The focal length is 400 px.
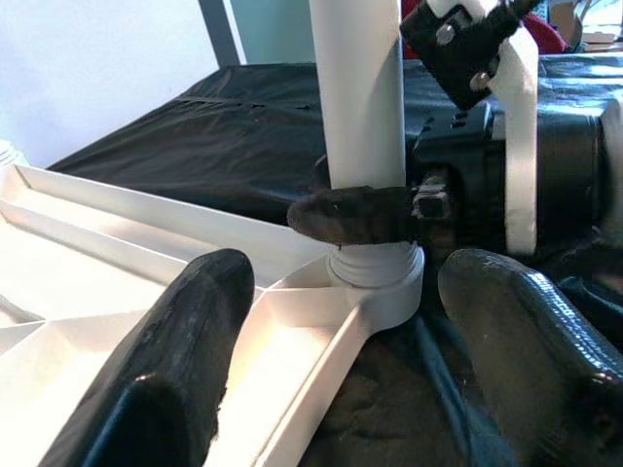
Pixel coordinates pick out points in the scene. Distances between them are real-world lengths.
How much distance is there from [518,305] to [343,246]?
0.130 m

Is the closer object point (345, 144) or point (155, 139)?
point (345, 144)

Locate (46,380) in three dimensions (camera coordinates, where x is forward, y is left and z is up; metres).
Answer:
(0.207, 0.141, -0.077)

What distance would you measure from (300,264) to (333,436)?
0.318 feet

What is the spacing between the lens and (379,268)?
19.4 cm

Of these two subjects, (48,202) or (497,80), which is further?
(48,202)

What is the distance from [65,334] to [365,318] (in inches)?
6.53

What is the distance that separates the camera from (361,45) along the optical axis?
153 mm

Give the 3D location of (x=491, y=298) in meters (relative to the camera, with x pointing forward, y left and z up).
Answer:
(0.079, -0.035, -0.013)

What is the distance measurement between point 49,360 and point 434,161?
0.725 feet

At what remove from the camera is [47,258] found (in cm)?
31.5

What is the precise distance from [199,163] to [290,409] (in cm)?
35.4

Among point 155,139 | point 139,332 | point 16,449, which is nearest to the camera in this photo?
point 139,332

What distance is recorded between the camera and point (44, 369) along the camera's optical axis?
8.23 inches

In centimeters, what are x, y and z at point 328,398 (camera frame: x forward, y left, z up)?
(18.0, -0.6, -7.4)

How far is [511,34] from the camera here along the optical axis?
0.409 ft

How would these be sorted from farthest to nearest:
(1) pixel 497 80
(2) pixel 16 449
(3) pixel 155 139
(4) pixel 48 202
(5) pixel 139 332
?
(3) pixel 155 139 > (4) pixel 48 202 > (2) pixel 16 449 > (1) pixel 497 80 > (5) pixel 139 332

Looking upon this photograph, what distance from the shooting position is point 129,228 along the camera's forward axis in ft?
1.078

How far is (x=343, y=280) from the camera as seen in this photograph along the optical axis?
205 millimetres

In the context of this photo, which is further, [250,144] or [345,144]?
[250,144]

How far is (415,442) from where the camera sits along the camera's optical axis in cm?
17.0

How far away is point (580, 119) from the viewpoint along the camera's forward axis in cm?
14.2

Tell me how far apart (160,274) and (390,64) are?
195 millimetres
